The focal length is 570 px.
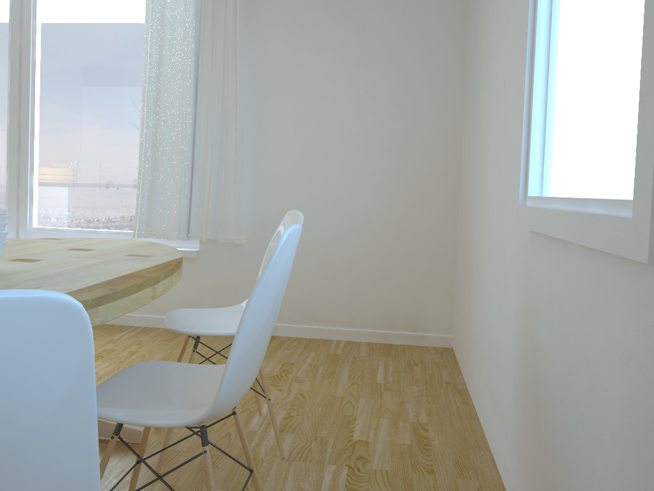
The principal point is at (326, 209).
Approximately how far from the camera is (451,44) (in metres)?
3.58

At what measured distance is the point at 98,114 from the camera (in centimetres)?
396

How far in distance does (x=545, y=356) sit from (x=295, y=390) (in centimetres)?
154

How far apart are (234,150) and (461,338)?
1835 mm

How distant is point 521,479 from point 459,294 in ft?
5.65

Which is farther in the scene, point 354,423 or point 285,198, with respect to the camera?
point 285,198

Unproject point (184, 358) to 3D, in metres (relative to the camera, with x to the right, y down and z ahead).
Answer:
(-0.80, 0.84, 3.19)

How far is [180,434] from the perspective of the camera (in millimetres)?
2235

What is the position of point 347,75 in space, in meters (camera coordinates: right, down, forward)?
(0.13, -0.87, 3.66)

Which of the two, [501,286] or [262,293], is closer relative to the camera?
[262,293]

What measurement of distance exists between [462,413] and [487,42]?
174cm

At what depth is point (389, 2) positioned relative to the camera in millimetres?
3612

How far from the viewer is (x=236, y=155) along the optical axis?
3.70 m

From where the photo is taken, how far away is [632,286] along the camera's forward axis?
0.98 m

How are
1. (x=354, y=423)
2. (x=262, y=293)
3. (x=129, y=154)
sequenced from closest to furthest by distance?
(x=262, y=293)
(x=354, y=423)
(x=129, y=154)

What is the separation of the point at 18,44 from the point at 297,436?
3391 millimetres

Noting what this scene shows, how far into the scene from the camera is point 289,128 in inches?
146

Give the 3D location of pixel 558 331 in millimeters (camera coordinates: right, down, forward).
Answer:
(572, 300, 1397)

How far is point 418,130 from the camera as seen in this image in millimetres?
3617

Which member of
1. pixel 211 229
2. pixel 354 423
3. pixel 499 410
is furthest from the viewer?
pixel 211 229

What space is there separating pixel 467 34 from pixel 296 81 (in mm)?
1125

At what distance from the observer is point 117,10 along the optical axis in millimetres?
3922
